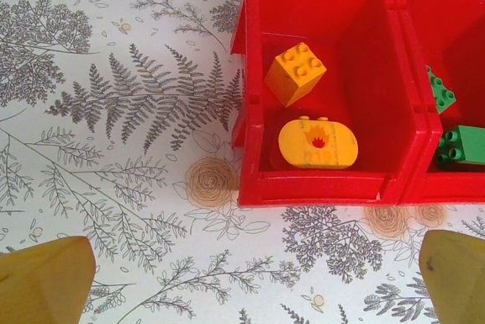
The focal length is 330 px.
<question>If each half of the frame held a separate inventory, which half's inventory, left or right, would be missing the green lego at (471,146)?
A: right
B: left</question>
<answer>B</answer>
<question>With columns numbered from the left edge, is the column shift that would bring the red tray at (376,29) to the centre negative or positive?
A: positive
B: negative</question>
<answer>B</answer>
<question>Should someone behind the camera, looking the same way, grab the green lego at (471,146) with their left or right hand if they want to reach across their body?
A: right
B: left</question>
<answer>B</answer>
